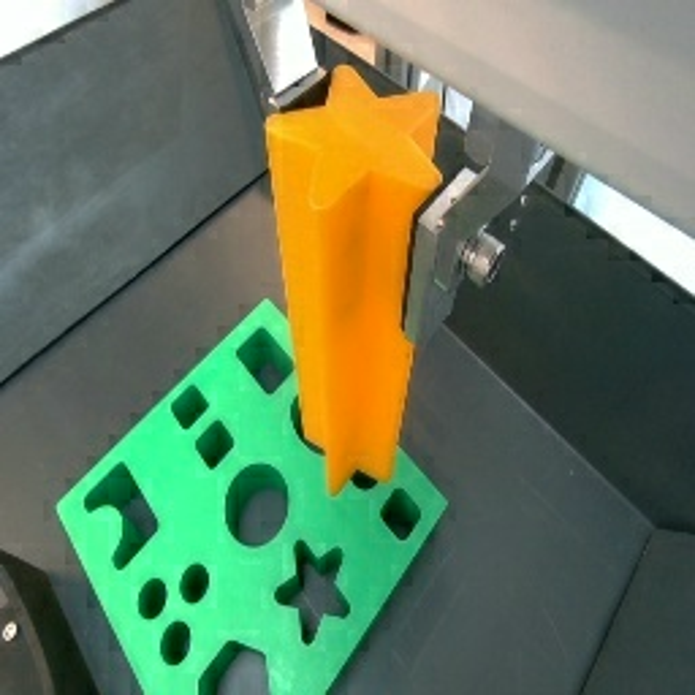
* **camera range to the green block at 191,503:** 34.5 centimetres
* **bar pixel:** 340,316
* **farther from viewpoint point 370,153 vs point 389,381:** point 389,381
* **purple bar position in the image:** not found
